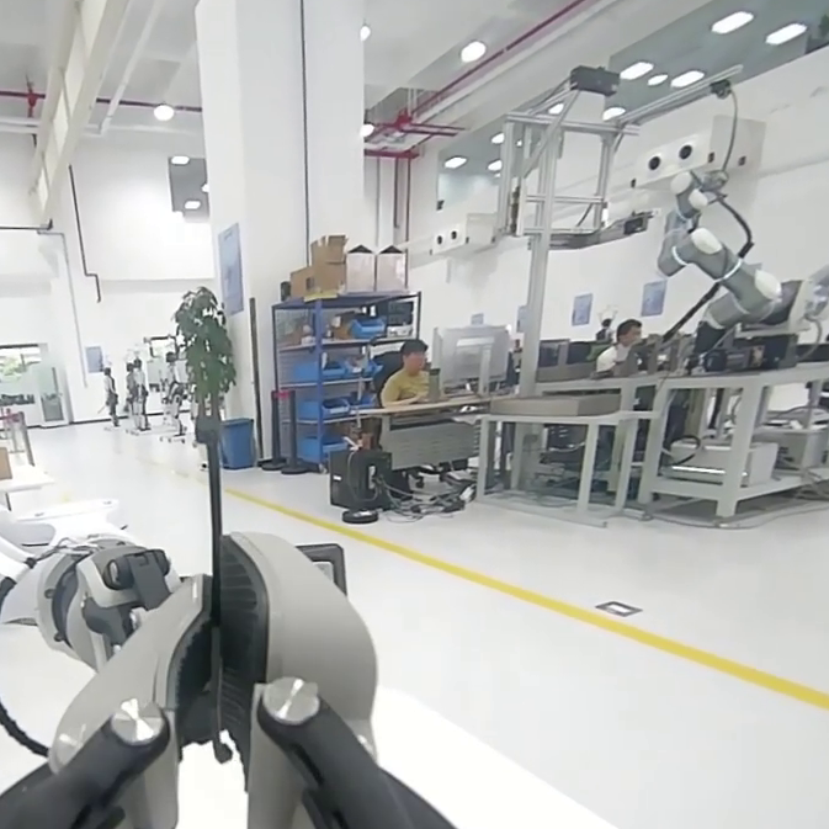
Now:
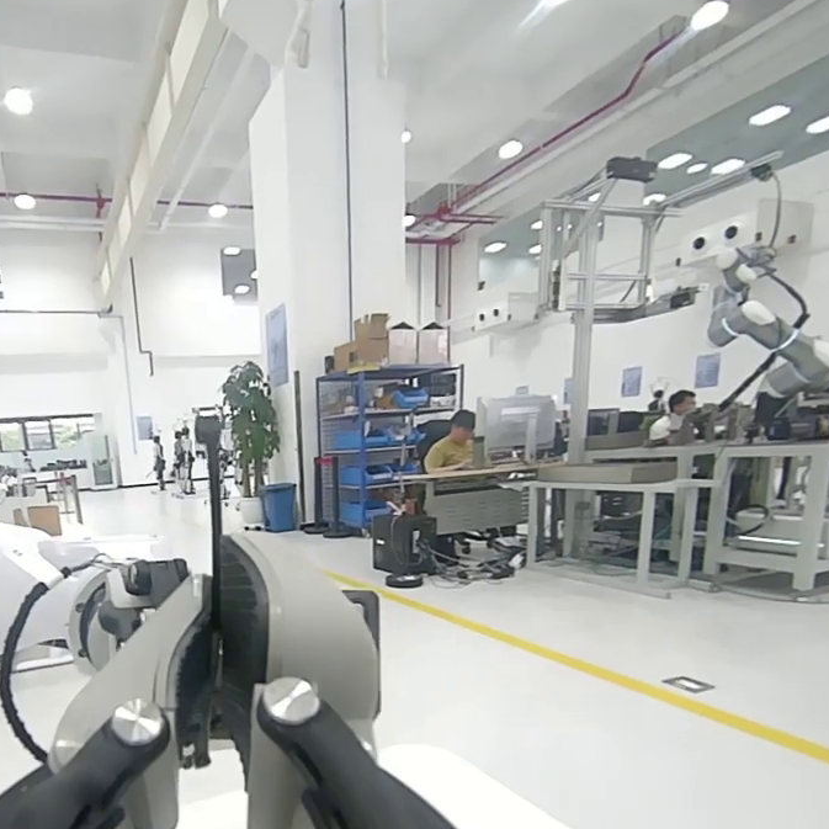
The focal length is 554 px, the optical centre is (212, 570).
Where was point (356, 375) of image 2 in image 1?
[313, 302]
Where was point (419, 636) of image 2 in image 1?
[374, 572]
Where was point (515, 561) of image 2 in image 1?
[466, 494]
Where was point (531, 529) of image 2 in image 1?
[482, 462]
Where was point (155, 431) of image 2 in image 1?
[106, 363]
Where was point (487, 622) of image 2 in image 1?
[438, 555]
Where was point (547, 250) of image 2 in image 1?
[507, 167]
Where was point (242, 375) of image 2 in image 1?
[195, 302]
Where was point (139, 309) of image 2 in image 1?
[82, 225]
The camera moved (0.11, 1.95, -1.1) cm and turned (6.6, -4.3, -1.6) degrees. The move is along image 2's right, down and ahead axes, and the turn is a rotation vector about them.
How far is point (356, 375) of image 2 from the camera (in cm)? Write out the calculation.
In image 1: (313, 302)
Lens distortion: small
With the camera's turn undone = (313, 302) rotated by (-6.6, 4.3, 1.6) degrees = (357, 377)
Shift in y = 377 − 375 = 2 px, too small to triangulate
Depth by eye ≈ 519.7 cm
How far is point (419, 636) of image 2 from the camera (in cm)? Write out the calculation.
In image 1: (374, 572)
Lens distortion: small
With the camera's turn undone = (374, 572) rotated by (-6.6, 4.3, 1.6) degrees = (421, 642)
Shift in y = 642 − 636 = 6 px, too small to triangulate
Depth by eye ≈ 287.1 cm
